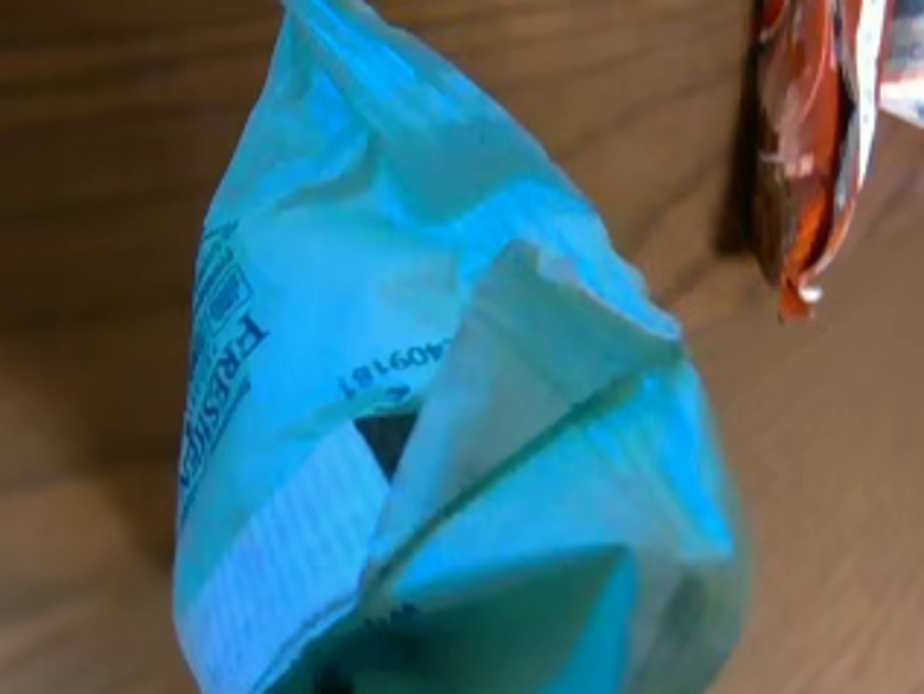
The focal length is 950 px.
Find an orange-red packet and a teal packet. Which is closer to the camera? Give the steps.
Orange-red packet: at (829, 77), depth ≈ 24.6 cm
Teal packet: at (462, 572), depth ≈ 6.4 cm
Depths: 6.4 < 24.6
Closer: teal packet
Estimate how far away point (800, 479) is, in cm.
32.1
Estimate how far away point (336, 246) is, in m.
0.084
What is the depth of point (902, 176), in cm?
33.4
